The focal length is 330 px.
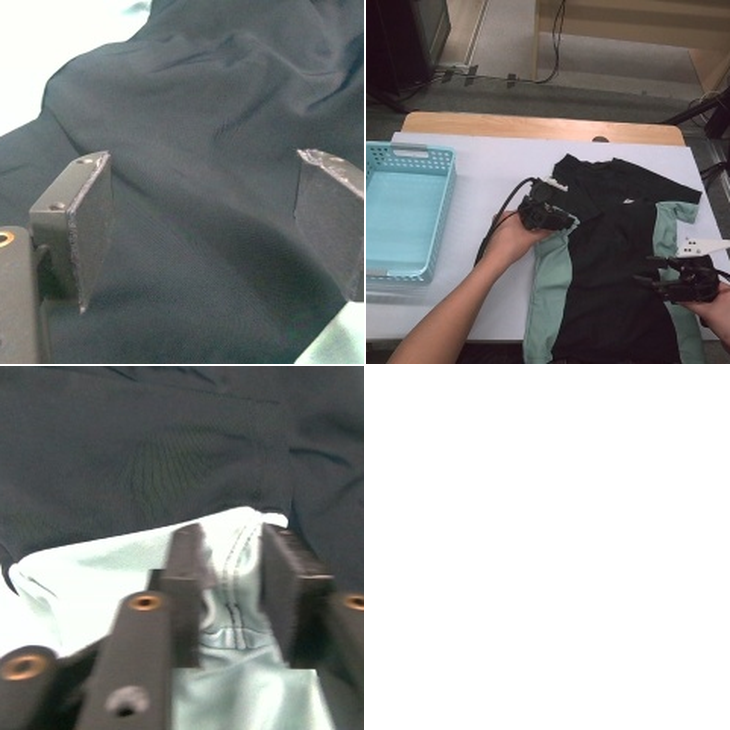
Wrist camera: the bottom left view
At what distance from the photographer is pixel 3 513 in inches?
4.89

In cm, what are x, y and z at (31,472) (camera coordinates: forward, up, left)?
(13.0, 2.9, 5.8)

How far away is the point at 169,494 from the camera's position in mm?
145

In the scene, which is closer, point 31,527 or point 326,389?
point 31,527

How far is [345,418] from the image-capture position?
0.572 ft

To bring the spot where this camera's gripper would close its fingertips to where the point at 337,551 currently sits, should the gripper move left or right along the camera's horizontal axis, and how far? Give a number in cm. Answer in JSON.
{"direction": "right", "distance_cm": 5.9}

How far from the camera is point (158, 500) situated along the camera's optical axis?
0.143 metres

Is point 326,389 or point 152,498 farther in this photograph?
point 326,389

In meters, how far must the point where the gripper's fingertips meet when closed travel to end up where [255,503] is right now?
0.052

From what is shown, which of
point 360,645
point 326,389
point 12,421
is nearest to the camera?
point 360,645

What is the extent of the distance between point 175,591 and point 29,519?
7.3 centimetres

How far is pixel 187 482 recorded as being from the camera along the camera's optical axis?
150mm

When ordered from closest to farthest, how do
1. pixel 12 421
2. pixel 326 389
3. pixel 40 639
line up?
1. pixel 40 639
2. pixel 12 421
3. pixel 326 389

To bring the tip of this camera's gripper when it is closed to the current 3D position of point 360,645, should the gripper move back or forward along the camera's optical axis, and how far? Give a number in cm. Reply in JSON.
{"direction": "back", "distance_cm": 5.5}

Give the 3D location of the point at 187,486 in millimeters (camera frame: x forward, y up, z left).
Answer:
(149, 28, -3)

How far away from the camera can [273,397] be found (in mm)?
180

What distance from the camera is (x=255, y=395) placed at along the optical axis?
180mm

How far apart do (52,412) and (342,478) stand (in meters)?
0.146

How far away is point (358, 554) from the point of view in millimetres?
153

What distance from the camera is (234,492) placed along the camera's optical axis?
0.152 m

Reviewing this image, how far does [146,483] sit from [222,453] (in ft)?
0.137

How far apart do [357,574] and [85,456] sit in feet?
0.441

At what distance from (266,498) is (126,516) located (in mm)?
66

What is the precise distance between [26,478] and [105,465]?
0.105 ft

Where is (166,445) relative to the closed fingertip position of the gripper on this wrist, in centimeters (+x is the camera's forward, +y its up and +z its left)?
(4.7, 5.1, 2.3)

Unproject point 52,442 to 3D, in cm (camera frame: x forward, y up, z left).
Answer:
(14.3, 4.5, 5.5)

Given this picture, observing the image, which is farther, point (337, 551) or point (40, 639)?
point (337, 551)
